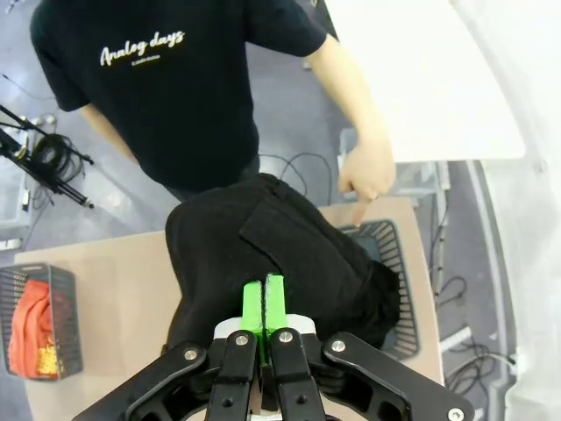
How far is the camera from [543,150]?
3.854ft

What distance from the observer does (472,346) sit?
152.2cm

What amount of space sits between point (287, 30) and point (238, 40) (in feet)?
0.280

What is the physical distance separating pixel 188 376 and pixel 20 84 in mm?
3240

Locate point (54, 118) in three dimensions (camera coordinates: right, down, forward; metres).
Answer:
(-1.679, -0.742, 1.878)

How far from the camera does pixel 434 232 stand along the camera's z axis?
170.4cm

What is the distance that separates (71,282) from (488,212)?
210.6 centimetres

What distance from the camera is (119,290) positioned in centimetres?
73.4

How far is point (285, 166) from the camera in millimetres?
1797

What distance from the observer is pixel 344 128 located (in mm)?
1860

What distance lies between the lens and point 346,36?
95.8 centimetres

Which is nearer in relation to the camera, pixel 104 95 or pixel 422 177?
pixel 104 95

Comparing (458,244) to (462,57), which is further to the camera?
(458,244)

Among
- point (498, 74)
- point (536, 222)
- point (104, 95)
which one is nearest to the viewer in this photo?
point (104, 95)

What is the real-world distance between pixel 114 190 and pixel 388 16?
5.616ft

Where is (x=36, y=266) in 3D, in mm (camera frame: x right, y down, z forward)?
(-615, 121, 633)

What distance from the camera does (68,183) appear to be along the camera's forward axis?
1.763 m

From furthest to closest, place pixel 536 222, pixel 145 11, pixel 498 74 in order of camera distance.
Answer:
pixel 498 74 > pixel 536 222 > pixel 145 11

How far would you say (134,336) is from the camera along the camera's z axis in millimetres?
704

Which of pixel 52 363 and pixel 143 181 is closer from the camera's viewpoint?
pixel 52 363

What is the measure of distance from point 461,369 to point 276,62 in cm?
227.4

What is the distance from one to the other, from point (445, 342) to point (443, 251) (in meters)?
0.527

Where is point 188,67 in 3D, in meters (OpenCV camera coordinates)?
(-0.153, -0.252, 0.481)
